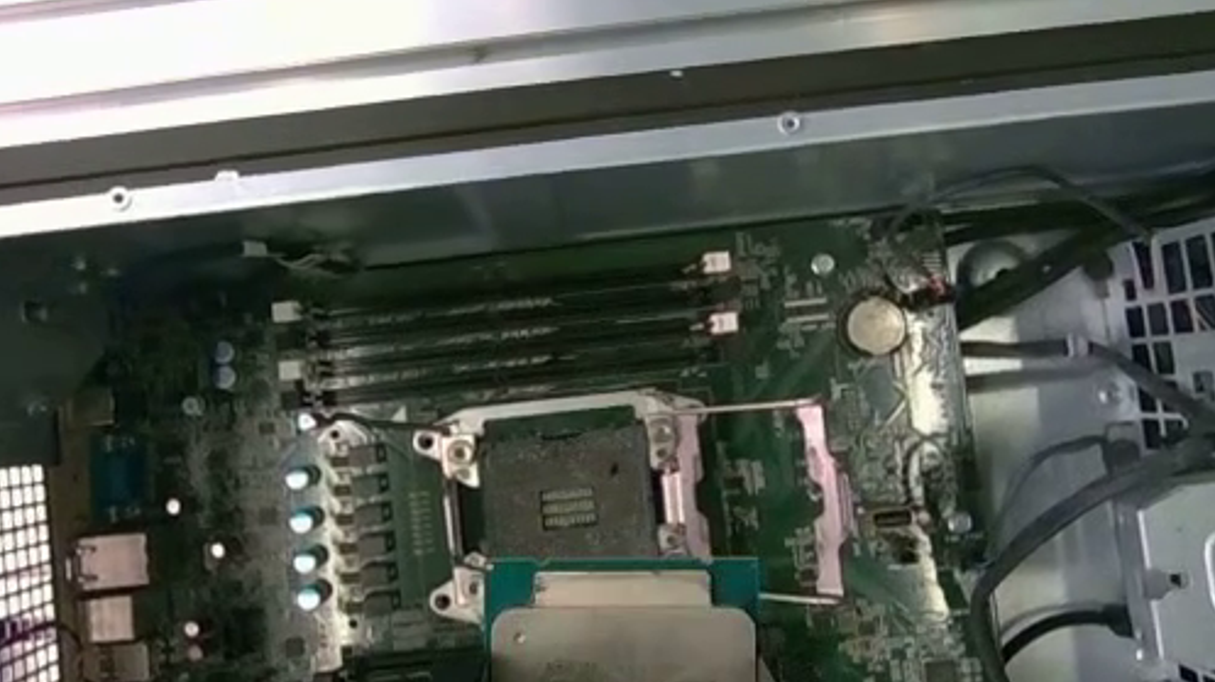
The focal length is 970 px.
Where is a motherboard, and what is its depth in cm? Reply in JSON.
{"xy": [333, 433], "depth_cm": 34.1}
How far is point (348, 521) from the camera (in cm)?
33.9
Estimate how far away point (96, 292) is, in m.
0.293
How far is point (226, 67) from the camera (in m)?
0.377
